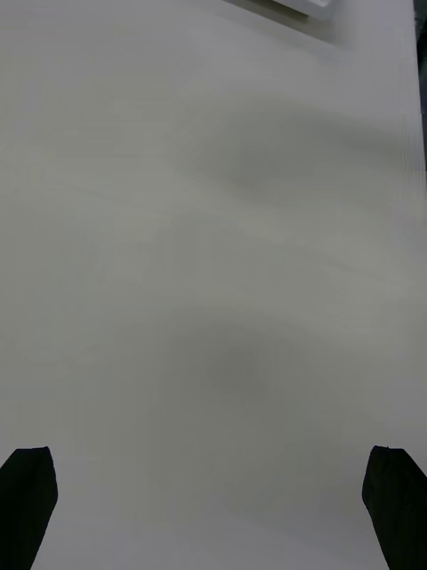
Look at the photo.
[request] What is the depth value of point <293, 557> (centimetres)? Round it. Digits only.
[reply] 32
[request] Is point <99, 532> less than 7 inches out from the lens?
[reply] no
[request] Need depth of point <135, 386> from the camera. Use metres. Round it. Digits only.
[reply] 0.34
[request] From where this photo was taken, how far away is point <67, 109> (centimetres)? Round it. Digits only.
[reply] 43
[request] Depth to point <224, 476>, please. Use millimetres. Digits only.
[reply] 333
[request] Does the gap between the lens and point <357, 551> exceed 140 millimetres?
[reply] yes
